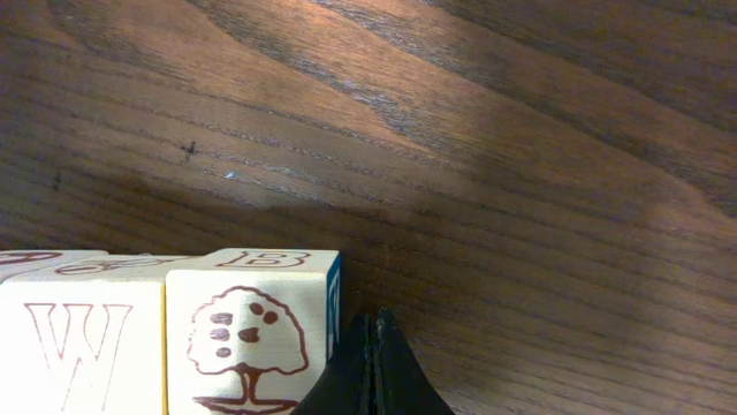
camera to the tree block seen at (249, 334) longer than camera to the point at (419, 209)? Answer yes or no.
No

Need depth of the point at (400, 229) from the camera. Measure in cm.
9.7 cm

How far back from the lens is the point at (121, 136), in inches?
3.9 in

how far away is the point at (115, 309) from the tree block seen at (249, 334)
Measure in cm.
2.6 cm

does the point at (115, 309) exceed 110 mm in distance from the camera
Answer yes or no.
No

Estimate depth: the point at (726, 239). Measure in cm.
9.5 cm

